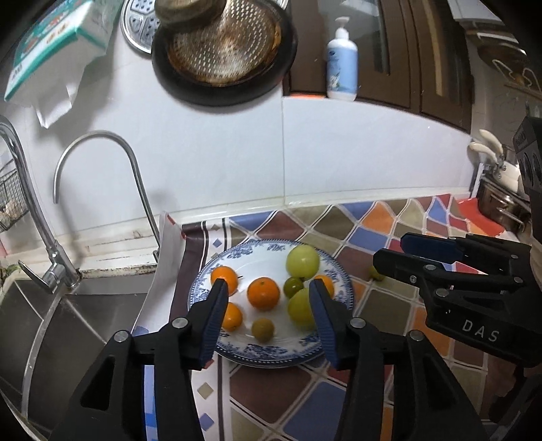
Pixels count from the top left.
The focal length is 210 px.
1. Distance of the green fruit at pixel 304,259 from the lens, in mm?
273 millimetres or so.
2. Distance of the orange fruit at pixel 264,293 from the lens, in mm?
236 millimetres or so.
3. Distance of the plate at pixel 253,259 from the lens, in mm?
325 millimetres or so.
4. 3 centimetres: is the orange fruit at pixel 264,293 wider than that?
yes
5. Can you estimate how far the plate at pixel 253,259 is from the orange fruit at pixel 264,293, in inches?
About 3.7 inches, straight-line.
